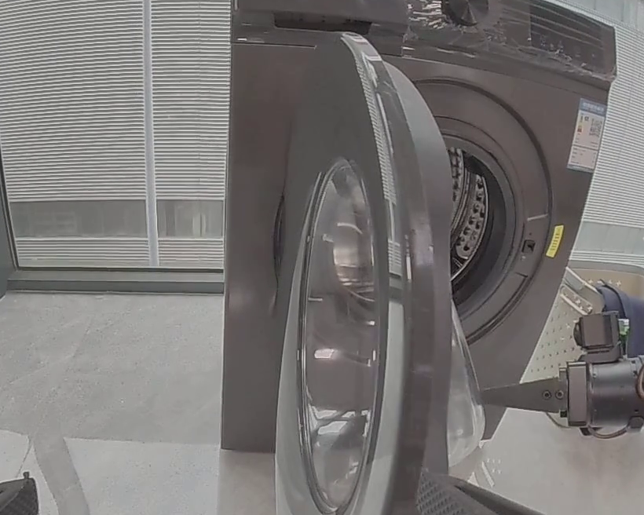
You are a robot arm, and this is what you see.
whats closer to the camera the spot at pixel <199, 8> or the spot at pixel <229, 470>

The spot at pixel <229, 470>

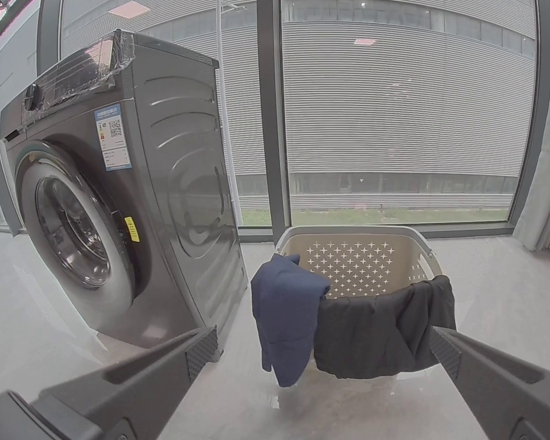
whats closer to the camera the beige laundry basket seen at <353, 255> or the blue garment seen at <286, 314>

The blue garment

